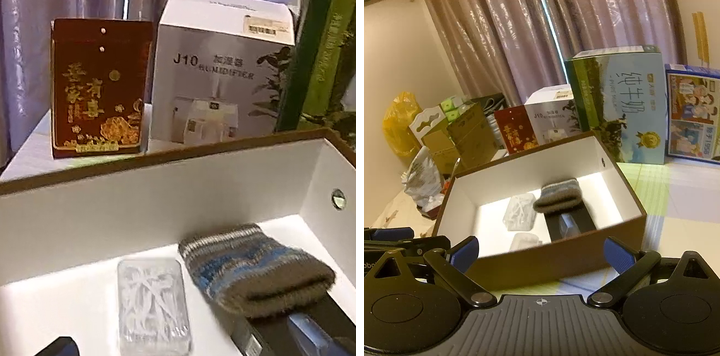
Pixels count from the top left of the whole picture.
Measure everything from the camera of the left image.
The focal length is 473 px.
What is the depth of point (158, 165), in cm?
38.2
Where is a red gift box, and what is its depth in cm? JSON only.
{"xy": [99, 89], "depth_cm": 48.6}
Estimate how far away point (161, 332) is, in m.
0.37
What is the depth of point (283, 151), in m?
0.43
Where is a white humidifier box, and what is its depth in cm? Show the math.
Location: (222, 82)
Edge pixels: (153, 67), (282, 87)
Apparent size = √((282 - 153)² + (87 - 67)²) = 131 px
Actual size ≈ 13.2 cm
Depth = focal length · actual size / apparent size = 473 · 13.2 / 131 = 47.7 cm
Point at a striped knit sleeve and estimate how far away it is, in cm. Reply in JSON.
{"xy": [254, 269], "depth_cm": 37.5}
